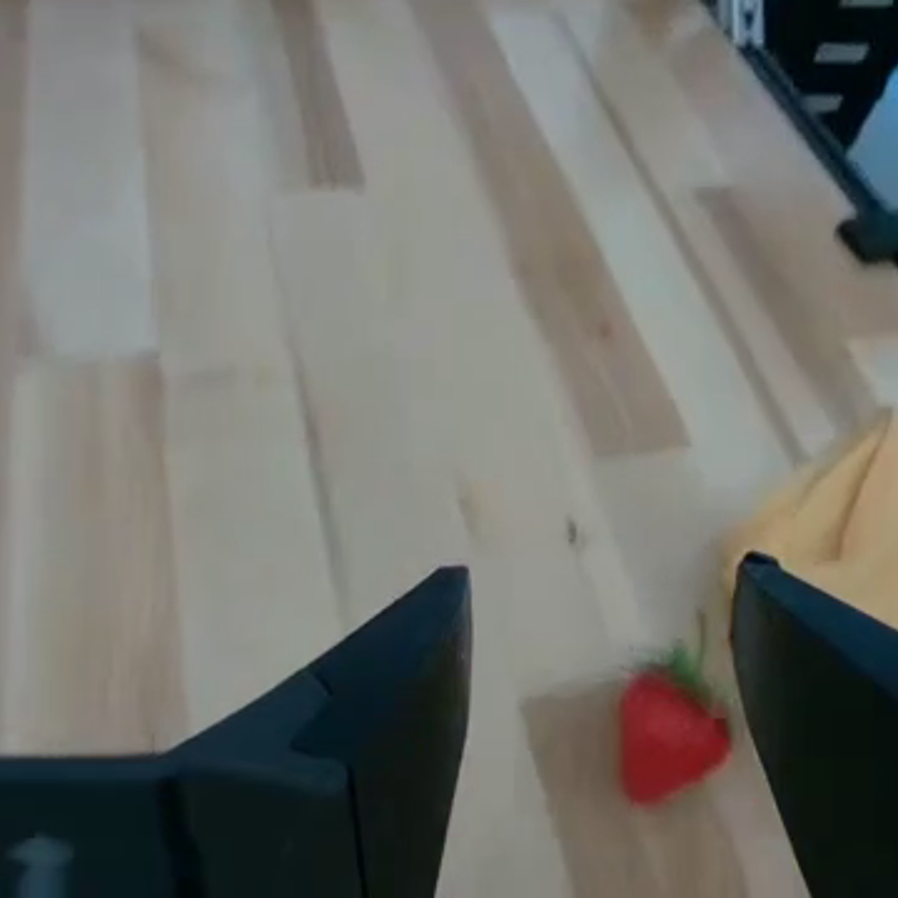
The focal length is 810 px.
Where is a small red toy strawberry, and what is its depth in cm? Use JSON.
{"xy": [672, 712], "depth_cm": 20.7}
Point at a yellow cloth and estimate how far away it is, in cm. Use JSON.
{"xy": [876, 525], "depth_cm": 25.5}
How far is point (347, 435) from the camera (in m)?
0.271
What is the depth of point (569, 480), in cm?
27.6
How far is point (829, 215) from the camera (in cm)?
38.7
